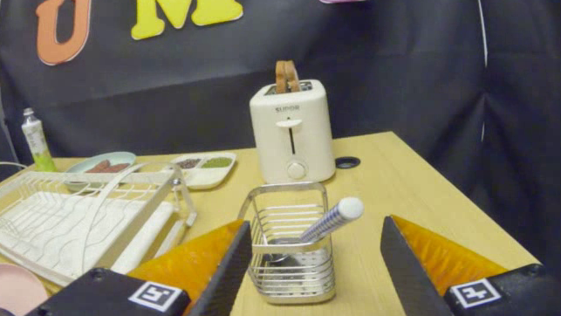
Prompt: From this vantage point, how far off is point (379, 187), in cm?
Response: approx. 39.2 cm

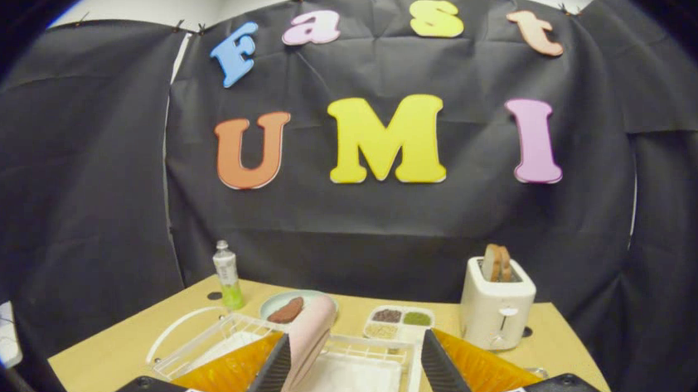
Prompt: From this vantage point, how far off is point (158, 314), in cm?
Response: approx. 51.8 cm

